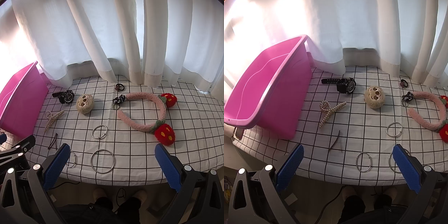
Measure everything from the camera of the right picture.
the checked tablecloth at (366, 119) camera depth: 32.7 centimeters.
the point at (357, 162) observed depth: 27.2 centimeters.
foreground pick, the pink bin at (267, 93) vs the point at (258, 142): The pink bin at (267, 93).
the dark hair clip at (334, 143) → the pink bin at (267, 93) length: 21.9 centimeters.
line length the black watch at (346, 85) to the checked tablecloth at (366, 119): 12.2 centimeters.
